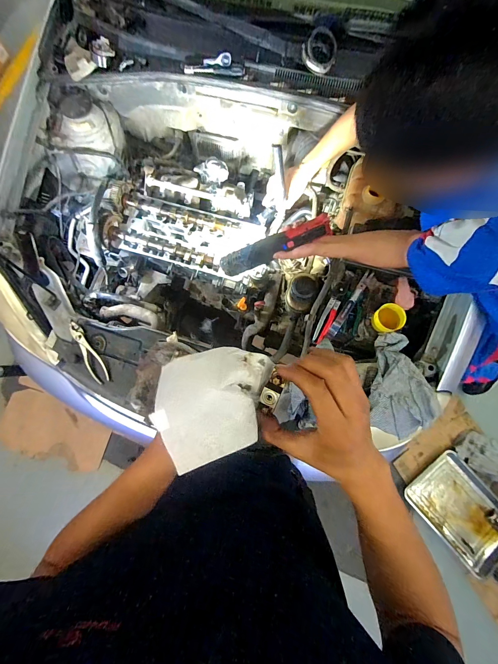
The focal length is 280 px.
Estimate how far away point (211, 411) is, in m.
0.273
